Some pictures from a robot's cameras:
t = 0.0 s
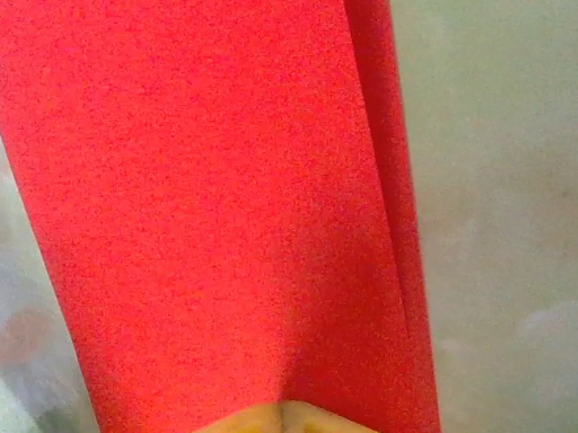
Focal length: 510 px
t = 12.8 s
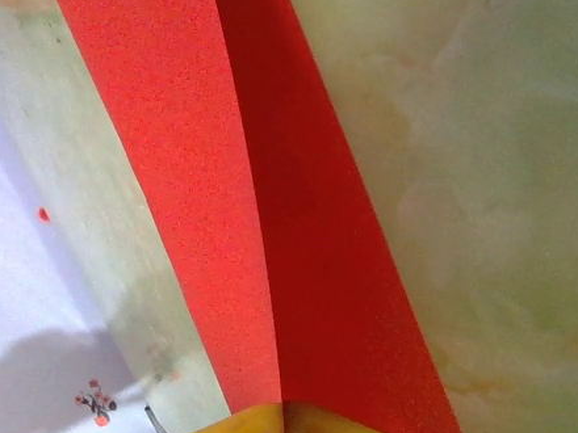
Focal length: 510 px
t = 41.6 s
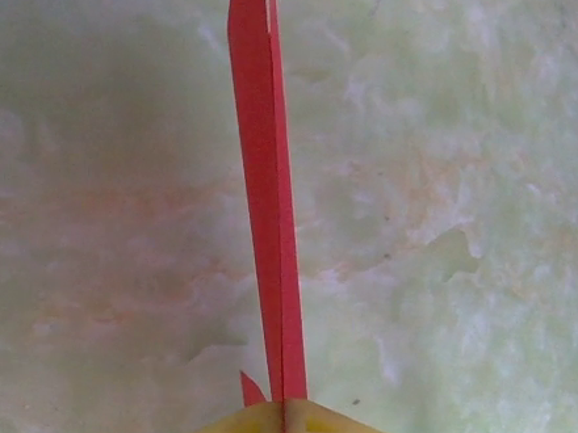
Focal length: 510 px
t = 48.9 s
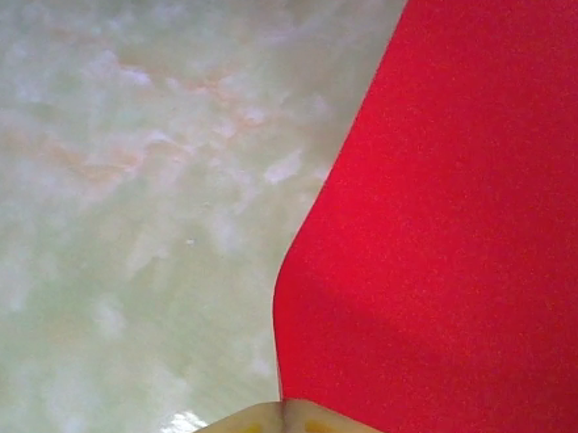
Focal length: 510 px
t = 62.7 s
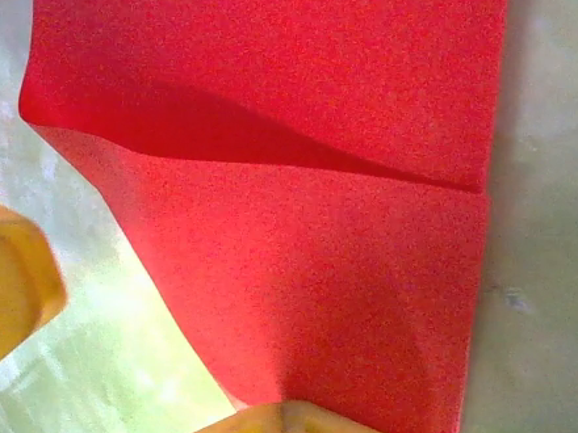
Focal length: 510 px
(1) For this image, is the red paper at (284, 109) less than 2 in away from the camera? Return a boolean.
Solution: false
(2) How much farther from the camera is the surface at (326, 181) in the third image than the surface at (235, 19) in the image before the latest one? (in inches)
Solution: 1.8 in
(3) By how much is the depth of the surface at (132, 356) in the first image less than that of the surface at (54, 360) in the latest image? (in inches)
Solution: 2.0 in
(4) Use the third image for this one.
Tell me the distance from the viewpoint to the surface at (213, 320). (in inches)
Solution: about 7.9 in
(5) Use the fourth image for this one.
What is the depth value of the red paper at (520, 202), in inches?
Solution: about 4.4 in
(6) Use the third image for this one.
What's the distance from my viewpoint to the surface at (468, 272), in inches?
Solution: about 11.7 in
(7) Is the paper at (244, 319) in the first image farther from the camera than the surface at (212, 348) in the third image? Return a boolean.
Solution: false
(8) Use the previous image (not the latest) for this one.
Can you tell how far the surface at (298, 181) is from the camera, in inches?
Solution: about 6.4 in
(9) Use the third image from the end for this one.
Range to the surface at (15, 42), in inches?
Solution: about 6.6 in
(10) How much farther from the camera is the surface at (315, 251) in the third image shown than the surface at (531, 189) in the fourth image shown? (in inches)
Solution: 4.8 in
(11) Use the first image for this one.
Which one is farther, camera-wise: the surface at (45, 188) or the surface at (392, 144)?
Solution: the surface at (45, 188)
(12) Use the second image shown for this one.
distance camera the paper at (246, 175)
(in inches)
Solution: about 3.9 in
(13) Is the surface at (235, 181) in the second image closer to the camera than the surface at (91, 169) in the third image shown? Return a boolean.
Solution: true
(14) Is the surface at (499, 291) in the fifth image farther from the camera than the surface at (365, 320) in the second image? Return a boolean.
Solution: false
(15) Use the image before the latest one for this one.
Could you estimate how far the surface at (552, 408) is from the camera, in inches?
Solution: about 3.9 in
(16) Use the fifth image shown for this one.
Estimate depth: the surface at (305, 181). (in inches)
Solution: about 2.9 in
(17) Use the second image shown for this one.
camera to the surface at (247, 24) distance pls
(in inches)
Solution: about 3.0 in
